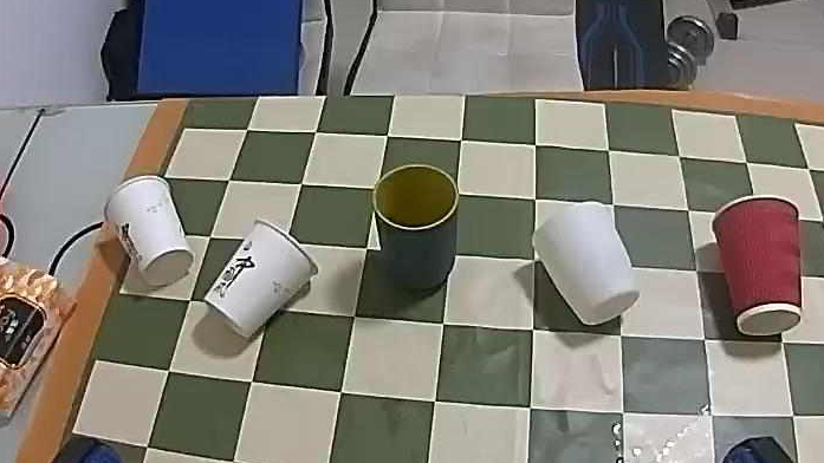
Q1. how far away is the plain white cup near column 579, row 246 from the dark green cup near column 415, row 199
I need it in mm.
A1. approx. 144 millimeters

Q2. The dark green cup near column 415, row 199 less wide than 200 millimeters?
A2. yes

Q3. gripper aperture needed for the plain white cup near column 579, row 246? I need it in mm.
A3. approx. 68 millimeters

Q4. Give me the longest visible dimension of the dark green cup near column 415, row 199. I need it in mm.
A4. approx. 114 millimeters

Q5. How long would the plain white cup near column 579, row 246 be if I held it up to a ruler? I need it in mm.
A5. approx. 102 millimeters

